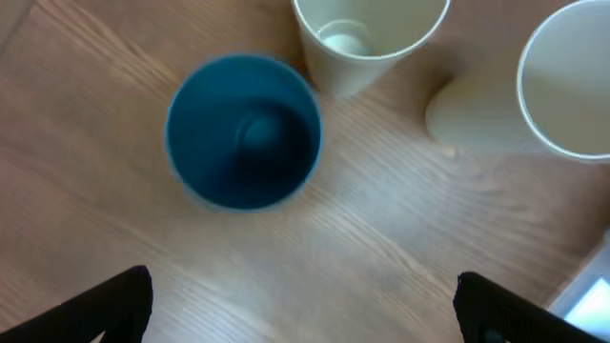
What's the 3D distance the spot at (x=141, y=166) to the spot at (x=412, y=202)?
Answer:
30.4 centimeters.
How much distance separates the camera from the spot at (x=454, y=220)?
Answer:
34.8 centimeters.
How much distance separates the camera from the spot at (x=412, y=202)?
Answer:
34.6 centimeters.
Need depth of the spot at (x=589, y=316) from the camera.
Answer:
35.1 centimeters.
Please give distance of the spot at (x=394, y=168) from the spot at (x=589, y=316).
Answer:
28.3 centimeters.
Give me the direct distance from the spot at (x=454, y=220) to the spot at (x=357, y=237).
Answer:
11.1 centimeters.
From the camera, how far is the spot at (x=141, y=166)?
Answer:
34.2 centimeters.
